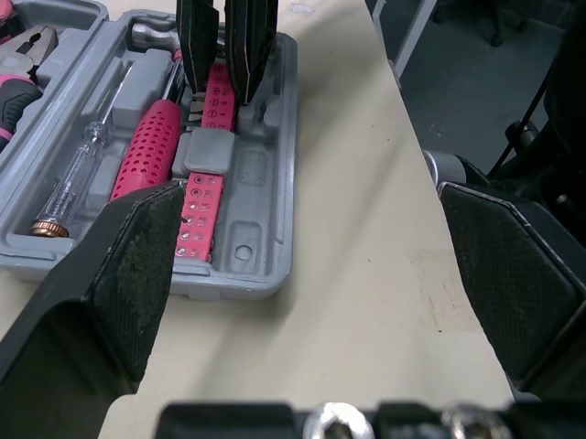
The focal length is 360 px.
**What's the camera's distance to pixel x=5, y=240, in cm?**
Around 13.1 cm.

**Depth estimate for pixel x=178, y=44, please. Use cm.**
Around 22.3 cm.

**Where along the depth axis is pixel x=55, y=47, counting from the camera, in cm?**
Around 20.8 cm.

